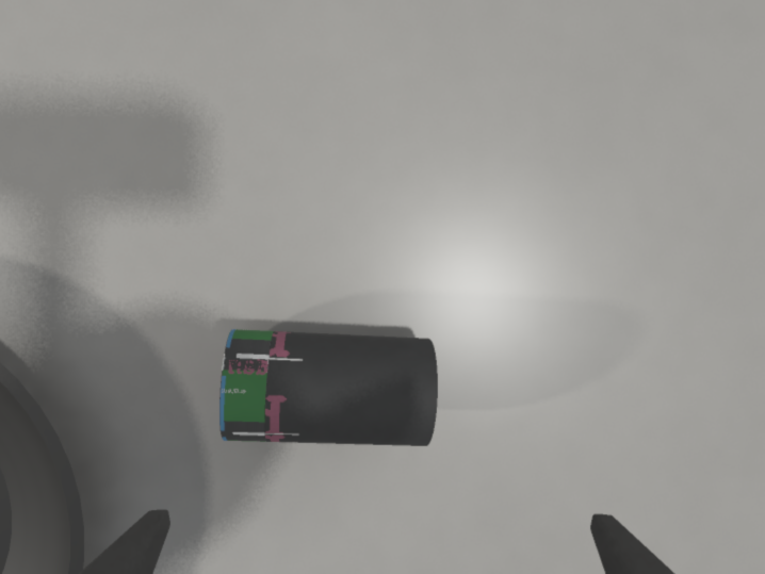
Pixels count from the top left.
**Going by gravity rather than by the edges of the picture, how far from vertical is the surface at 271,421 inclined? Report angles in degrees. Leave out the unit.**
67

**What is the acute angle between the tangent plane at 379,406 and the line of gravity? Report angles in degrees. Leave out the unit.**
88

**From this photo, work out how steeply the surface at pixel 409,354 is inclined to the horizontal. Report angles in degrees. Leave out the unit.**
55

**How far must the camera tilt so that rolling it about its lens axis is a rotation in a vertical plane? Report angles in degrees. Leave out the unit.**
83

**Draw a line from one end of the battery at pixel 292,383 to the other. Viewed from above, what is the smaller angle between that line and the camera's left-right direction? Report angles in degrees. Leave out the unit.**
4

